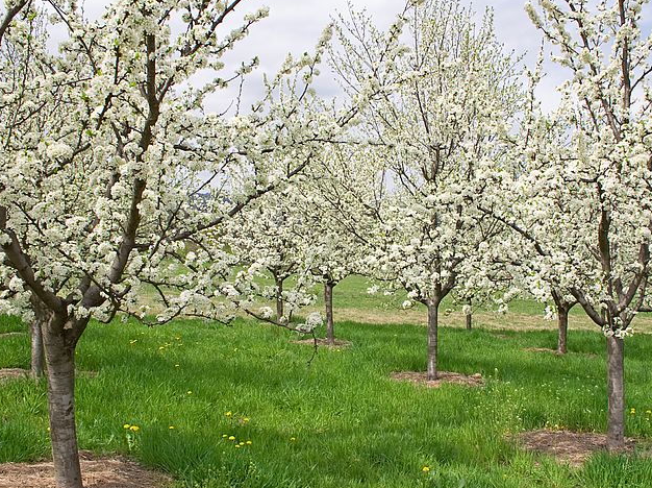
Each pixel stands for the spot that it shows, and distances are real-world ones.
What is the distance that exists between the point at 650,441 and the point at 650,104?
4.42 metres

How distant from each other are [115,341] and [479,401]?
7.39 metres

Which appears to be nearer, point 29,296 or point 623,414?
point 29,296

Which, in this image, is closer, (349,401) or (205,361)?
(349,401)

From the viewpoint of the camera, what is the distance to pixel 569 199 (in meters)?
7.14

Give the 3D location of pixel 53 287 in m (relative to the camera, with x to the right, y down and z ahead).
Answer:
(-2.17, 0.35, 4.76)

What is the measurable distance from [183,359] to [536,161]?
280 inches

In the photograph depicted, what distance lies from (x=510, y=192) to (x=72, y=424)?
5.36m

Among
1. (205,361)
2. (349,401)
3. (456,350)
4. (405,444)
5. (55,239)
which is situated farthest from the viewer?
(456,350)

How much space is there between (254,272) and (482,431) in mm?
4415

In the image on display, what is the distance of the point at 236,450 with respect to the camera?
6097 mm

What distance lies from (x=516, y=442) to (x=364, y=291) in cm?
2814

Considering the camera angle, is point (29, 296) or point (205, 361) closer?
point (29, 296)

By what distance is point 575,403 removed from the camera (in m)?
8.76

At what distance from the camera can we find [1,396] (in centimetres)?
747

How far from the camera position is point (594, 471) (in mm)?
5935

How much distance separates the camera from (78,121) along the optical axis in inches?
190

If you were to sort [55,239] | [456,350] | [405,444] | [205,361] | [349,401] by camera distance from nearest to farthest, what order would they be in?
[55,239]
[405,444]
[349,401]
[205,361]
[456,350]

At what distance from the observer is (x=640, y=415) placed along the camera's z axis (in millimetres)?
8339

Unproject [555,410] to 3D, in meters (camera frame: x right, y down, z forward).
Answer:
(3.45, 2.50, 8.40)

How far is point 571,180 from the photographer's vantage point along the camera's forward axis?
6.91m

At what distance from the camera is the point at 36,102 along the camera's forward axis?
16.0 feet

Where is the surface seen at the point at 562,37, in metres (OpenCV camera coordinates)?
(2.95, -2.56, 7.15)
